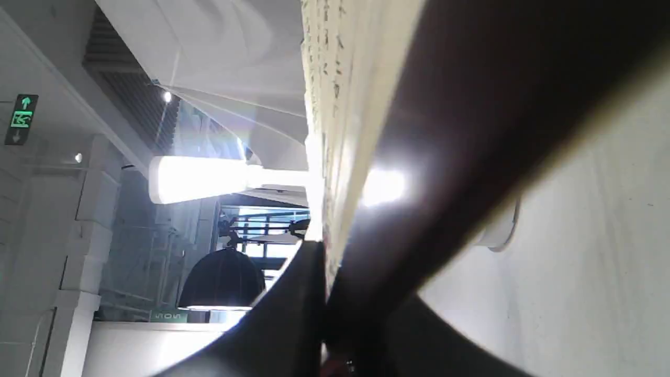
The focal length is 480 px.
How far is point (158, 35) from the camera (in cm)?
170.8
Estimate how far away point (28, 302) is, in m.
3.577
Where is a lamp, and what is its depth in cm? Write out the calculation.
Pixel: (224, 284)
Endpoints: (186, 279), (263, 277)
Size in the image = sqrt((263 - 186)^2 + (279 - 277)^2) = 77 px
Actual size: about 56.8 cm
Depth = focal length * actual size / size in the image = 480 * 56.8 / 77 = 354.1 cm
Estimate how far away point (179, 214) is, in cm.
531.3
